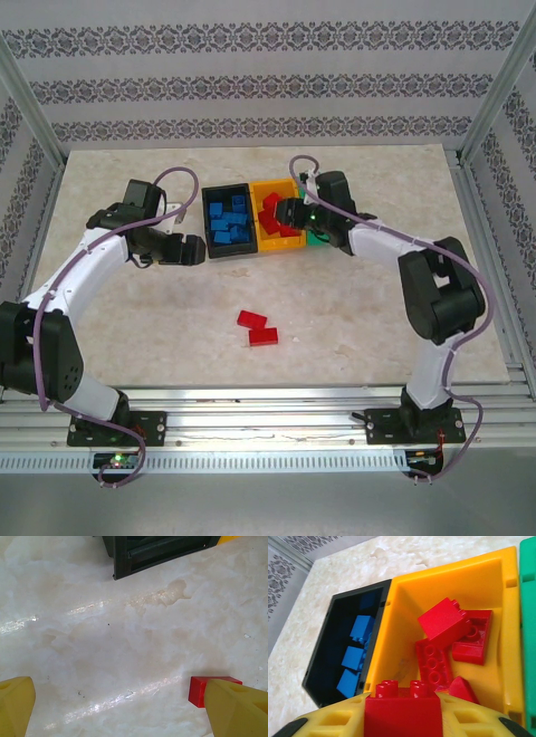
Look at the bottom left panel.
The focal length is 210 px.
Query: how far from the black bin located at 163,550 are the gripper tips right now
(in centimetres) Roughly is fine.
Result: The black bin located at 163,550 lies roughly 14 cm from the fingertips.
